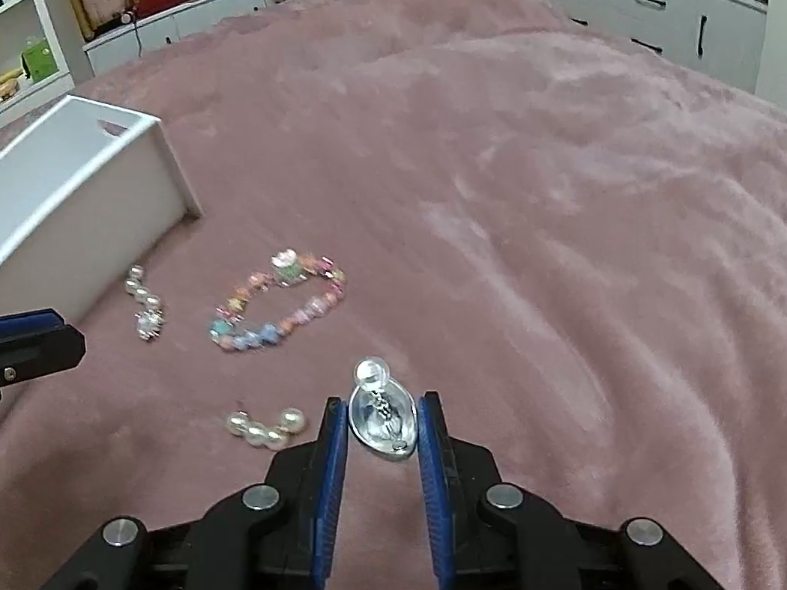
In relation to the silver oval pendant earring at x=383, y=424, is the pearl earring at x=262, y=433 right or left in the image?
left

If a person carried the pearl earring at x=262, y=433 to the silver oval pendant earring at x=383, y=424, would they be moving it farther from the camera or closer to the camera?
closer

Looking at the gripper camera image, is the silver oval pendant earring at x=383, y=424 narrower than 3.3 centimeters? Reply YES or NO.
YES

